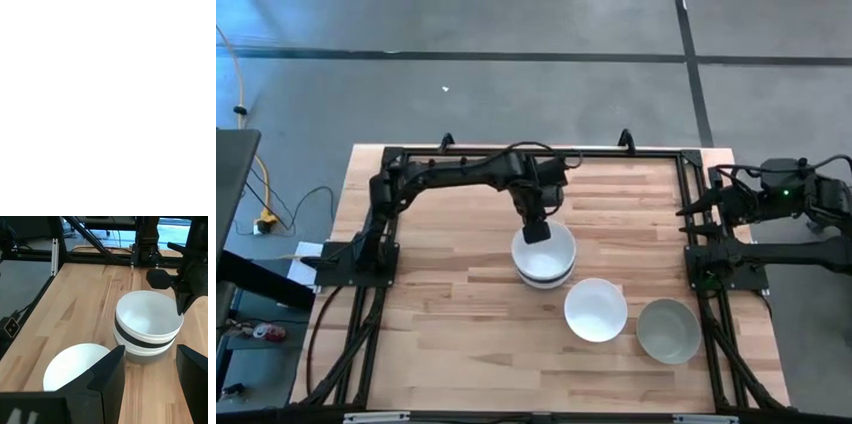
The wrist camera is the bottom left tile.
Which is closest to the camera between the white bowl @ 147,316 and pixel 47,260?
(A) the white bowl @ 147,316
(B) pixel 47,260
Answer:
A
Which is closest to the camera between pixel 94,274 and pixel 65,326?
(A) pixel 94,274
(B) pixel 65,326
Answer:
B
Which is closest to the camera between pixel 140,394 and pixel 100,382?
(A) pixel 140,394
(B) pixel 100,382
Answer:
B
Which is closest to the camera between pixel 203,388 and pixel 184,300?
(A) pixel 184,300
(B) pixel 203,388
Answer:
B
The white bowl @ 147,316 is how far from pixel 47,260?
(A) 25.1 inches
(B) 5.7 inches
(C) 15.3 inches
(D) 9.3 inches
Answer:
A
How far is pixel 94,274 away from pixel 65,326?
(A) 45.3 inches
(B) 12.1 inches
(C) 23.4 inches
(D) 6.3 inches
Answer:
B
